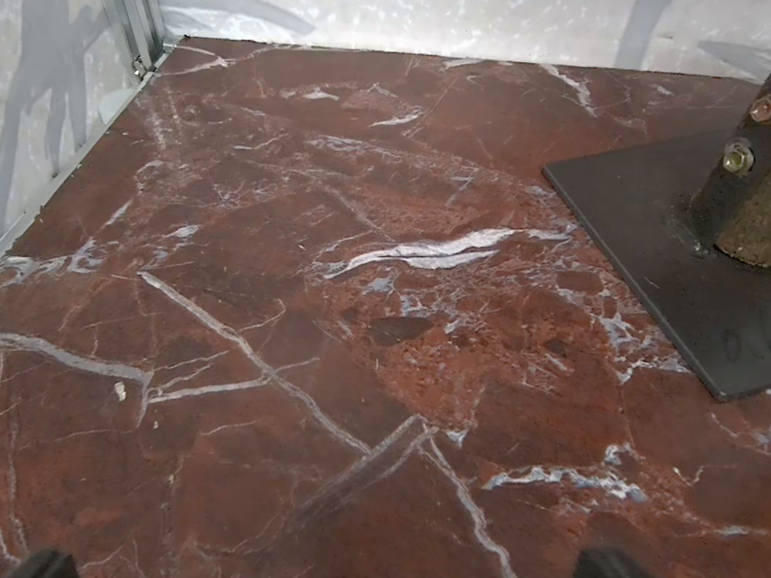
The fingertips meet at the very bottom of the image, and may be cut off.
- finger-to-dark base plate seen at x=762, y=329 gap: 22 centimeters
